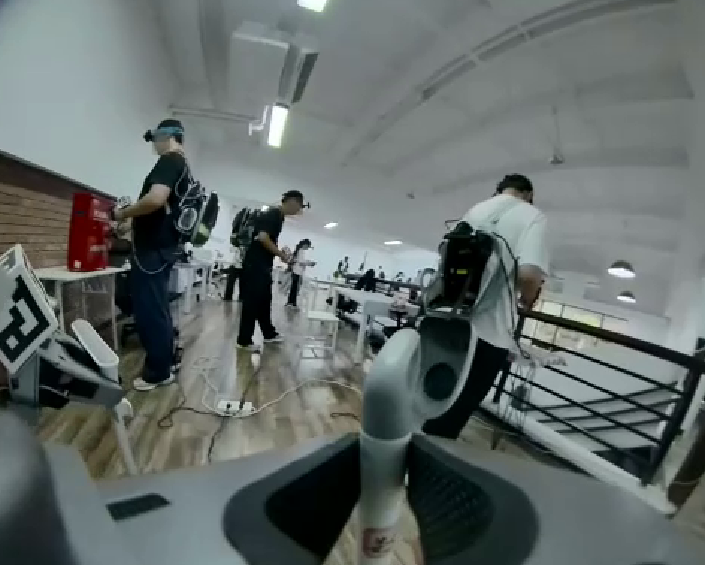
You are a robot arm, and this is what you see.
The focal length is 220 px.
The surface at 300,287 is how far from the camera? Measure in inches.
Roughly 189.1 inches

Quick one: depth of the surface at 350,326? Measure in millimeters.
Roughly 4042 millimeters

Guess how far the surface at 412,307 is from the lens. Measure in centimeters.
Roughly 242.6 centimeters

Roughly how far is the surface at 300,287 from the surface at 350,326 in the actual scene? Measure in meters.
Roughly 1.461 meters

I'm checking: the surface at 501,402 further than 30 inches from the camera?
Yes

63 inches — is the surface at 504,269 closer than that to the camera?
Yes

